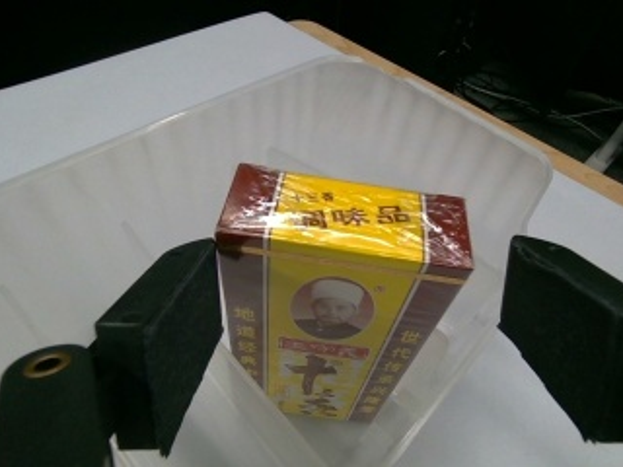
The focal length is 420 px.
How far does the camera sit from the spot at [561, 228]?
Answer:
289 mm.
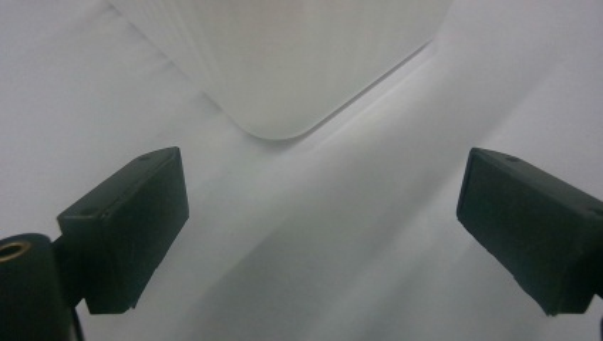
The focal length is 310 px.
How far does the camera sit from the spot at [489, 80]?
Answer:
169 mm.
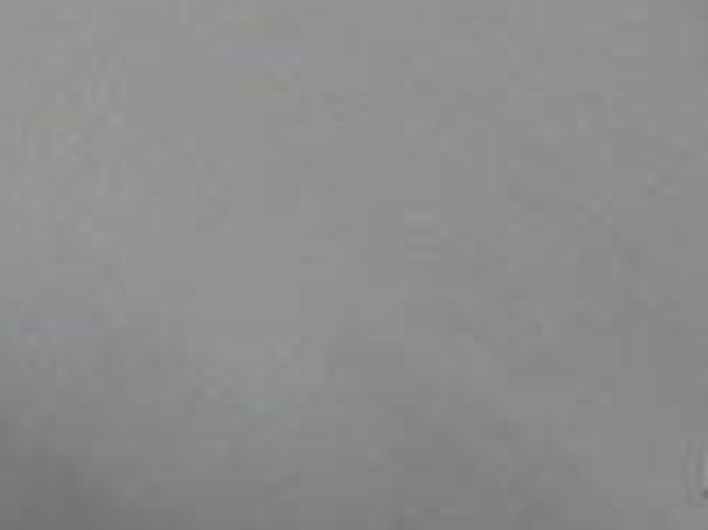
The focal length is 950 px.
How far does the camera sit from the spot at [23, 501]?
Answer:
129 mm.
